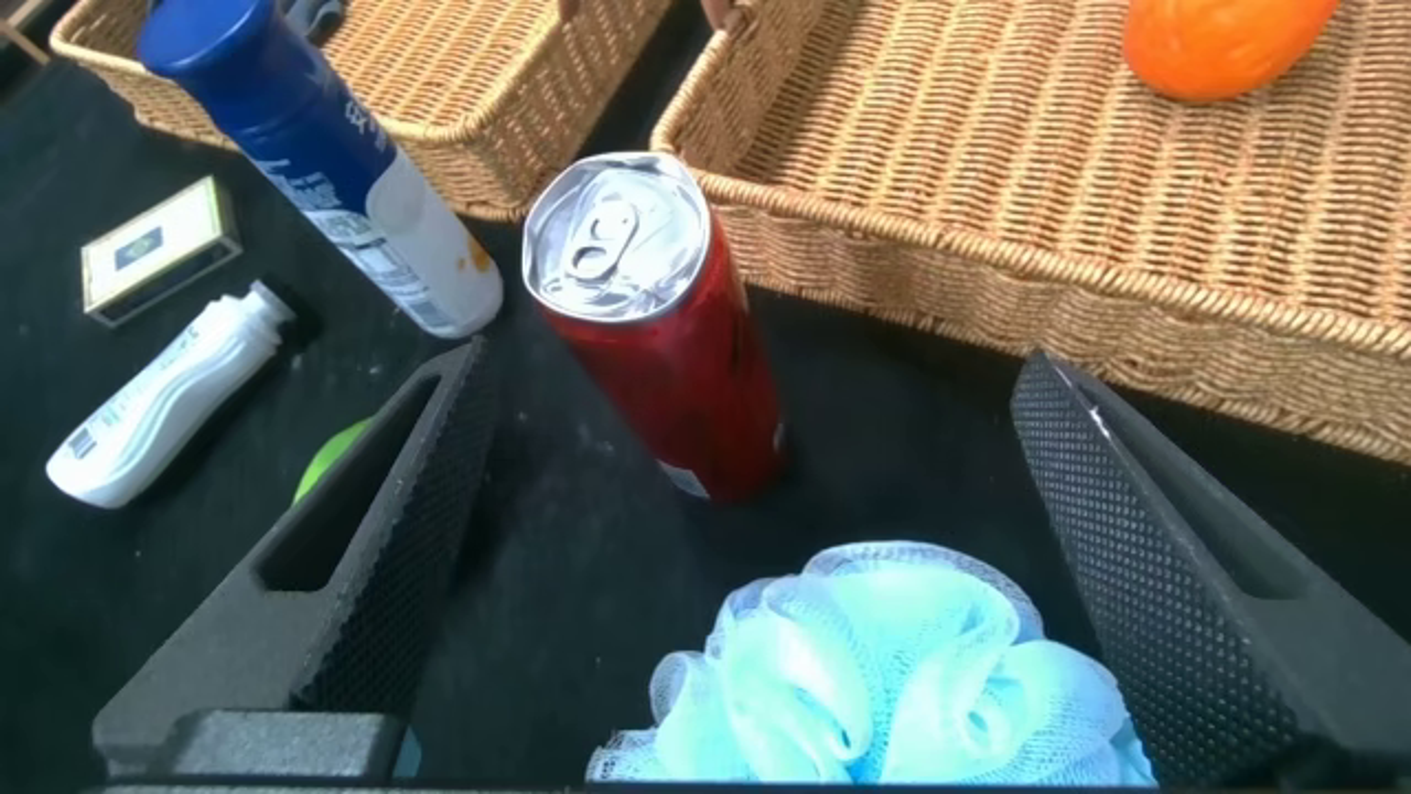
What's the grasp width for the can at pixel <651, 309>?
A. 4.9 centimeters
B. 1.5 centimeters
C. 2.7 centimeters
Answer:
A
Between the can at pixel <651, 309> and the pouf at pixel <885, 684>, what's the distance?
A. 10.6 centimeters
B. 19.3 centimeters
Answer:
A
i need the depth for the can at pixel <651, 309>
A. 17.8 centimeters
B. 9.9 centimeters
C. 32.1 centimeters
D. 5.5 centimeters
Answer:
A
